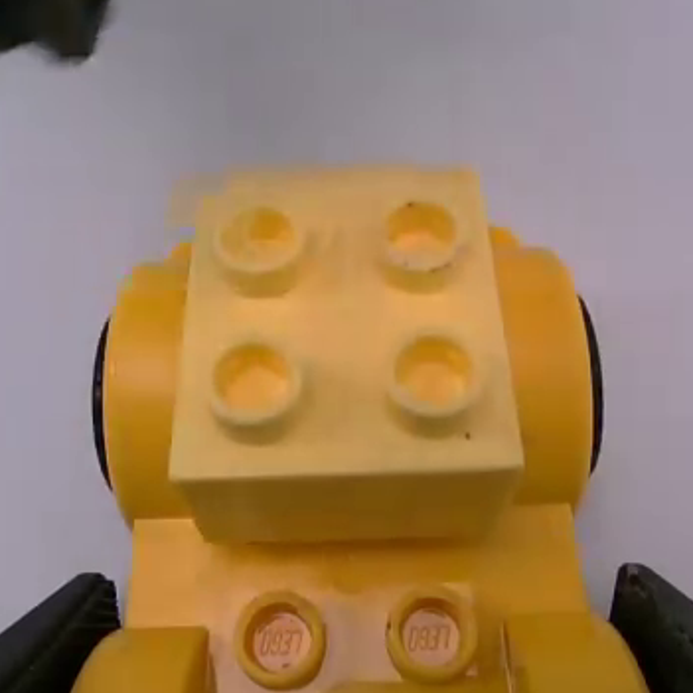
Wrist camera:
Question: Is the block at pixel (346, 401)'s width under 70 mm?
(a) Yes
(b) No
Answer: a

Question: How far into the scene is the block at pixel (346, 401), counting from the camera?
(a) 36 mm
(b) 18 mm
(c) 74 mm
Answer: c

